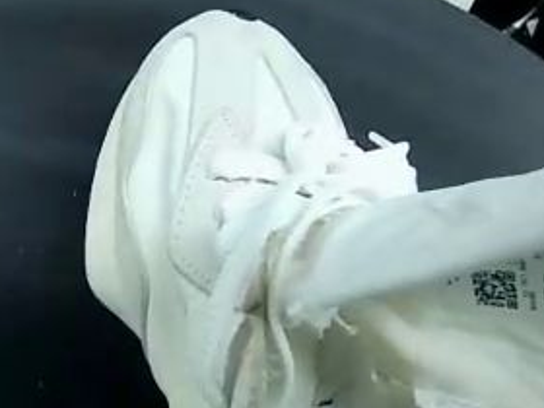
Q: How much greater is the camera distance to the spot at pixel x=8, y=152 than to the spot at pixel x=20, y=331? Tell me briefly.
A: About 4.4 cm.
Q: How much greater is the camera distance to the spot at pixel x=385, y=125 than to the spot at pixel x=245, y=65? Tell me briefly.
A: About 17.0 cm.
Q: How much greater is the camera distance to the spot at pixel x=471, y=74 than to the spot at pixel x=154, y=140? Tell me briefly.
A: About 25.7 cm.
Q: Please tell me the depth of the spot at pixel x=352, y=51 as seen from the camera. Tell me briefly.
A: Roughly 33.7 cm from the viewpoint.
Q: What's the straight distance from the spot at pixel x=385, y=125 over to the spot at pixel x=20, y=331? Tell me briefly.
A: Roughly 28.3 cm.
